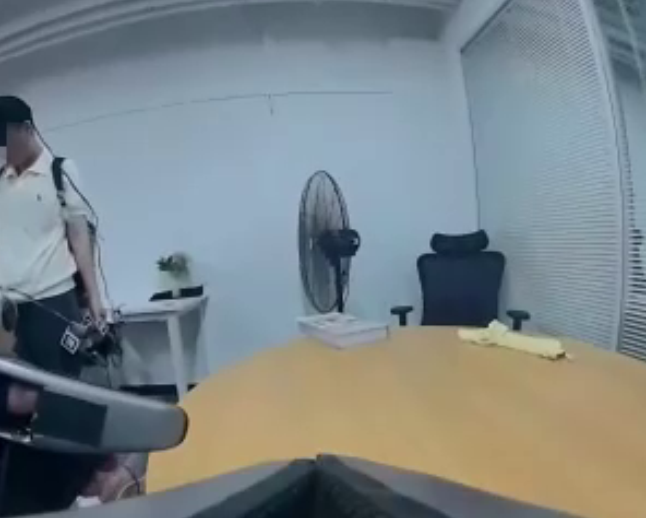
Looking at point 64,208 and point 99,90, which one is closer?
point 64,208

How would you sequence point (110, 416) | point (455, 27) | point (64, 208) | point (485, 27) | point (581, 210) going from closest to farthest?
point (110, 416) → point (64, 208) → point (581, 210) → point (485, 27) → point (455, 27)

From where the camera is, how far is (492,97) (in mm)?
1793

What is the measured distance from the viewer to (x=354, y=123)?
223.6cm

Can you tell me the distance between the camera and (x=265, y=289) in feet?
7.265

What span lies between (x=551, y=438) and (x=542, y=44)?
1.766 meters

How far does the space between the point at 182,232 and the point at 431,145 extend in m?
1.828

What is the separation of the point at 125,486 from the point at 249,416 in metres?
1.273

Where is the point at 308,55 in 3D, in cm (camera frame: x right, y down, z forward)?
(-10.2, -147.9, 222.6)

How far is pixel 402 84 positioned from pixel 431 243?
1211 millimetres

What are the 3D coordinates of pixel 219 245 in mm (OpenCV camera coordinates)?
(-705, -95, 2191)

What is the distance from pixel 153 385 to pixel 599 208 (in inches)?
113.57

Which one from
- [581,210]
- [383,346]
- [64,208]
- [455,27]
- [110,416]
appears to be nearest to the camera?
[110,416]

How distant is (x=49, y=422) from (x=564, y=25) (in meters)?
1.938

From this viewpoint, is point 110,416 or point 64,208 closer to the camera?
point 110,416

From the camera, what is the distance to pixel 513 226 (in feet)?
5.595

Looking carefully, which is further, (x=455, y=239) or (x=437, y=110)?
(x=437, y=110)

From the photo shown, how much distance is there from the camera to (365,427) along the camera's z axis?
1.455 ft

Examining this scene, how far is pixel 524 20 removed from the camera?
1372 mm

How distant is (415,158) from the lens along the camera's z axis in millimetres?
2225

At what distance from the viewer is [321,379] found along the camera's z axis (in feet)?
2.080

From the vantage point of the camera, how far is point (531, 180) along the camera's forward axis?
5.033ft

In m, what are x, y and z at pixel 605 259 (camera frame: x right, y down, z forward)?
(1.132, -0.023, 1.087)
